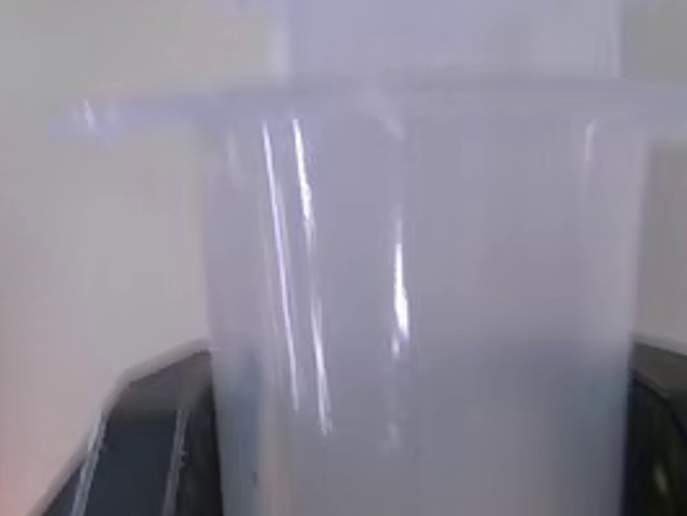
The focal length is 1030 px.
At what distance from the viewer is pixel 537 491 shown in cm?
7.8

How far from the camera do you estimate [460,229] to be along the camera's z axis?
0.08 meters

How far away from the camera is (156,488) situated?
67 millimetres

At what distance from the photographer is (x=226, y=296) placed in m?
0.08

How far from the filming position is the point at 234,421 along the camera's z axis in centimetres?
8.0

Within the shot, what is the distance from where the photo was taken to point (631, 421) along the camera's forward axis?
79 millimetres

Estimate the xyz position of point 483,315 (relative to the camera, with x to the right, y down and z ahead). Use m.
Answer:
(0.010, 0.004, 0.078)

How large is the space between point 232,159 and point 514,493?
0.110ft

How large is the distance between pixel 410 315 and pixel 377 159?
12 millimetres

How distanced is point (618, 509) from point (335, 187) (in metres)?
0.03

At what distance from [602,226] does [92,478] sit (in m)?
0.04

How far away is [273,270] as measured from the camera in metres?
0.08

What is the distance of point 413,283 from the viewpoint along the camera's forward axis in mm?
78

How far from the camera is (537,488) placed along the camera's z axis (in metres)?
0.08

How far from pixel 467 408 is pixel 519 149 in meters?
0.02

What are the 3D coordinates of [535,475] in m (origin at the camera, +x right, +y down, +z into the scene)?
(0.015, 0.017, 0.078)

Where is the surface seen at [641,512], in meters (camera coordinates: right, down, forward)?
(0.022, 0.019, 0.077)
